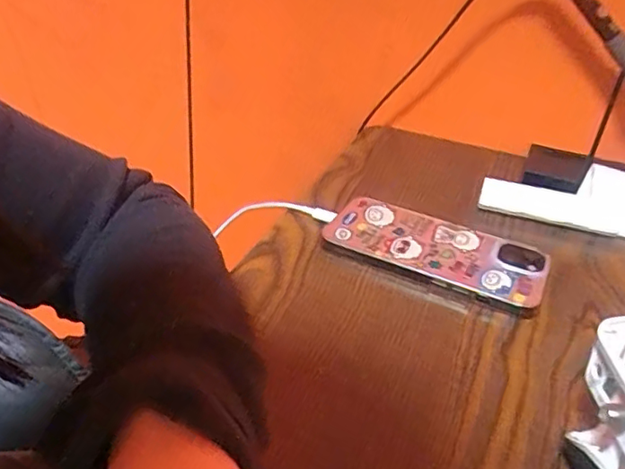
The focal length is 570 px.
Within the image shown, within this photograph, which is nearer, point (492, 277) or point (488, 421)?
point (488, 421)

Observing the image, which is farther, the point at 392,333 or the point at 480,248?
the point at 480,248

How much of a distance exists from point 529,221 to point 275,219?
187 millimetres

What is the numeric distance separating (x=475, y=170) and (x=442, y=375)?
0.317 metres

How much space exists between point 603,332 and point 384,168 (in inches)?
17.22

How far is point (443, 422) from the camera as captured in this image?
271 millimetres

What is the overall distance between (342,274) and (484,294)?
0.086 m

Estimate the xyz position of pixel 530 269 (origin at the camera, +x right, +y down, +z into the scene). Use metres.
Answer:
(0.134, 0.022, 0.352)

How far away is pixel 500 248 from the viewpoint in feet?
1.204

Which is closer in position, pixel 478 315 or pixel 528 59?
pixel 478 315

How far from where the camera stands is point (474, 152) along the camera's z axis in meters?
0.539

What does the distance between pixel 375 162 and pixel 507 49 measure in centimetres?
22.7

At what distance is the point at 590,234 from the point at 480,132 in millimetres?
364

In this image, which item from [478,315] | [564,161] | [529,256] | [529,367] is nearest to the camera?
[529,367]

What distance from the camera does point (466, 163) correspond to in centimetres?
55.4

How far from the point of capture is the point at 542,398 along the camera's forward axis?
282mm

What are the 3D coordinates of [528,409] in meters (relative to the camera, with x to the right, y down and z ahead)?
(0.105, 0.085, 0.277)

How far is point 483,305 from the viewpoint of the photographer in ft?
1.101

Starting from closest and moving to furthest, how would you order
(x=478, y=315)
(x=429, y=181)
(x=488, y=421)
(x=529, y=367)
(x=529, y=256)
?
(x=488, y=421)
(x=529, y=367)
(x=478, y=315)
(x=529, y=256)
(x=429, y=181)

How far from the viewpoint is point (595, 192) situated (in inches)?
16.44

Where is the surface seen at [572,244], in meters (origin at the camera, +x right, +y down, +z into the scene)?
(0.186, 0.007, 0.408)

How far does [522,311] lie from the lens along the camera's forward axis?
1.072 feet

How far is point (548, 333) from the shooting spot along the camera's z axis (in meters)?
0.320
